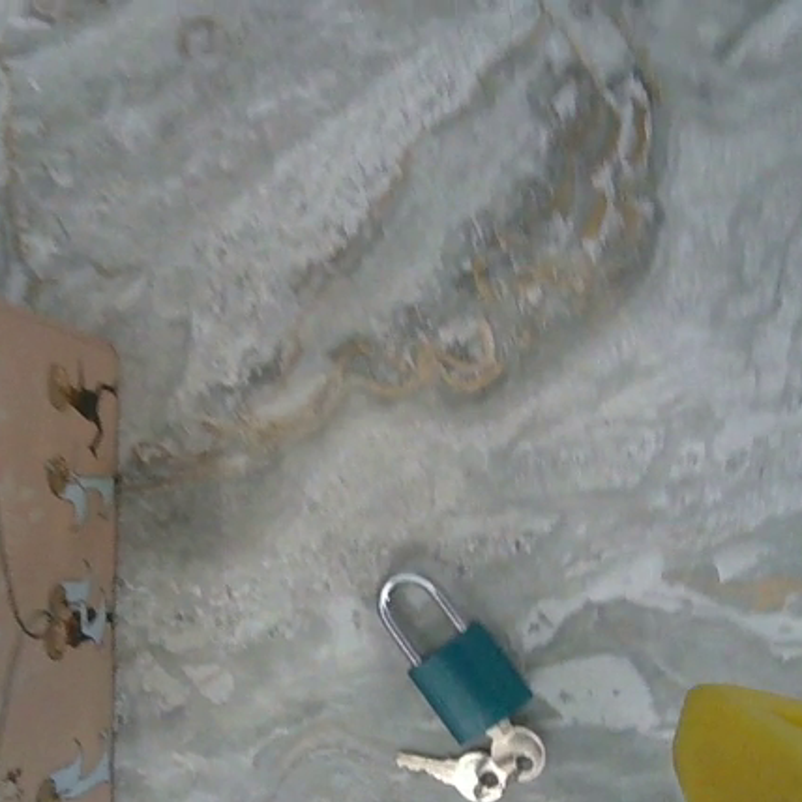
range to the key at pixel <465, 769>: 0.20 m
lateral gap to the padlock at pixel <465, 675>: Right by 0.04 m
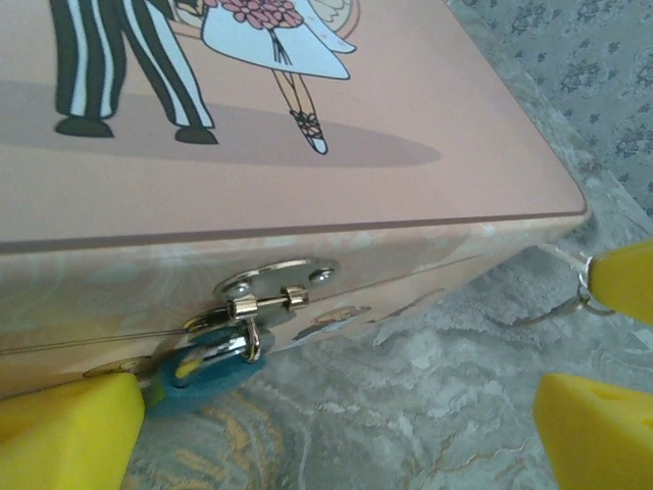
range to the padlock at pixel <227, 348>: 0.08 m
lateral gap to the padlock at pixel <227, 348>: Left by 0.02 m
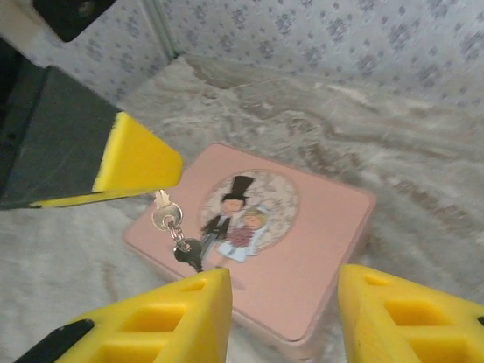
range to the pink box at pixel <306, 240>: 0.35 m
